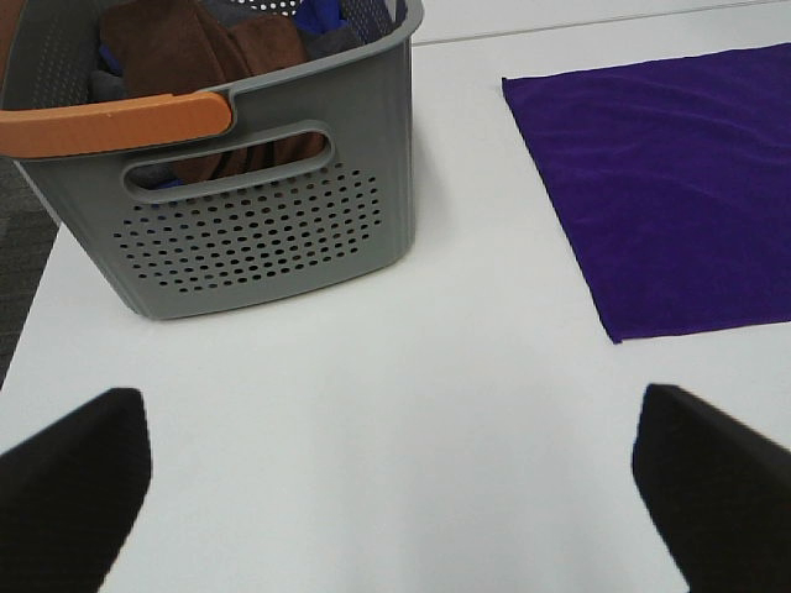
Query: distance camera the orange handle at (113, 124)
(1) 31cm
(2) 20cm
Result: 1
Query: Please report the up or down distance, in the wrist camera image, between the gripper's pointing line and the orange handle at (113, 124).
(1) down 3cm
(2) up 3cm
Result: 2
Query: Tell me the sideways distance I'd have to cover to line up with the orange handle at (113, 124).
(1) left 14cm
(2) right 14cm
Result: 1
